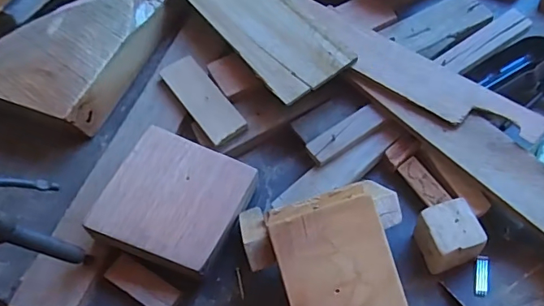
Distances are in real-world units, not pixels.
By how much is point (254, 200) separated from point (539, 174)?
0.721 ft

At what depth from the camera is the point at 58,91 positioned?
1.356 ft

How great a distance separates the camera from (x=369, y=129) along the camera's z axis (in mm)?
385

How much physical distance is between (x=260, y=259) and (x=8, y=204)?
231 mm

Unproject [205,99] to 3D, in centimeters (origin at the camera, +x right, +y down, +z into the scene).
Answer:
(-5.4, -4.5, 42.1)

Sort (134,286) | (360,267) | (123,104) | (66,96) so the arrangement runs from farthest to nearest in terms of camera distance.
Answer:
(123,104) > (66,96) > (134,286) > (360,267)

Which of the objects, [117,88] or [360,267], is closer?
[360,267]

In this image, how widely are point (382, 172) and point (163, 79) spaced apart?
0.209m

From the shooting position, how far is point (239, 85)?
42.3 centimetres

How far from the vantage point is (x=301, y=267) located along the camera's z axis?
0.297m

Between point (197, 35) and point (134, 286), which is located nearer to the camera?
point (134, 286)

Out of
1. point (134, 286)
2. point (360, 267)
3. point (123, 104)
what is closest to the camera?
point (360, 267)

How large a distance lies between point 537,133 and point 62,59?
15.13 inches

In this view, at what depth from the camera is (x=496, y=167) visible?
0.339 meters

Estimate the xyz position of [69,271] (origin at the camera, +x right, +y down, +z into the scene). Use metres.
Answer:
(-0.144, 0.087, 0.369)

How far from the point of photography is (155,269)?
365mm

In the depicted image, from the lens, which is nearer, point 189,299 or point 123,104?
point 189,299

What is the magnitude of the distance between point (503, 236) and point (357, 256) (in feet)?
0.451

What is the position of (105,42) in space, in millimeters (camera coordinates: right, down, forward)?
(-138, -92, 434)

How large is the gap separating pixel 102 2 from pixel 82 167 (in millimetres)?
150

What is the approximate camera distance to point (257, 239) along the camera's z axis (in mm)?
307

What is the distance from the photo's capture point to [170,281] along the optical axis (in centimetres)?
36.3

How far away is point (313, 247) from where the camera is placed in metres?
0.298
